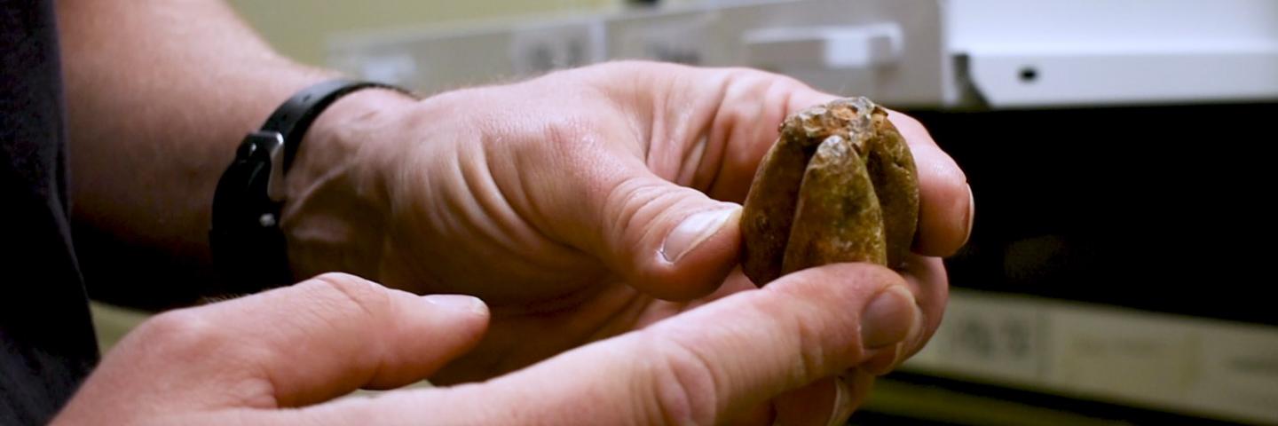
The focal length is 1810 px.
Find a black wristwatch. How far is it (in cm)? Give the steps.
Location: (262, 192)
Edges: (221, 292), (316, 84)
Size in the image = sqrt((316 - 221)**2 + (292 - 84)**2) = 229 px
Real size ~ 6.3 cm
Distance = focal length * real size / size in the image = 1810 * 6.3 / 229 = 49.8 cm
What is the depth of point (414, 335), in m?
0.352
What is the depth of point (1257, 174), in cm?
57.6
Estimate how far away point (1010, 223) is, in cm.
63.2
